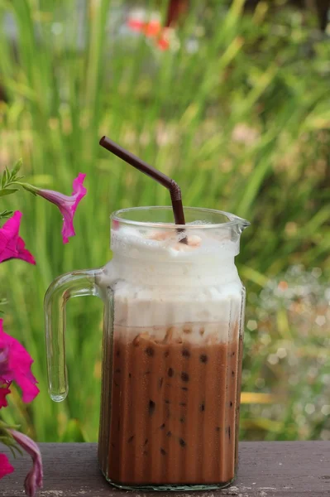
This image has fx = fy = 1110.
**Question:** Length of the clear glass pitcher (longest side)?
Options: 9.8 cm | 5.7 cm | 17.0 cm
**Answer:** 17.0 cm

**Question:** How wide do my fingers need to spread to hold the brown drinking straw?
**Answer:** 0.6 cm.

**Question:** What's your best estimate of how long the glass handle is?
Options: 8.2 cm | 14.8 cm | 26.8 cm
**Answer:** 8.2 cm

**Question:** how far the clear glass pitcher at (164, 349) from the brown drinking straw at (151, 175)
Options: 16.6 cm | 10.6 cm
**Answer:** 10.6 cm

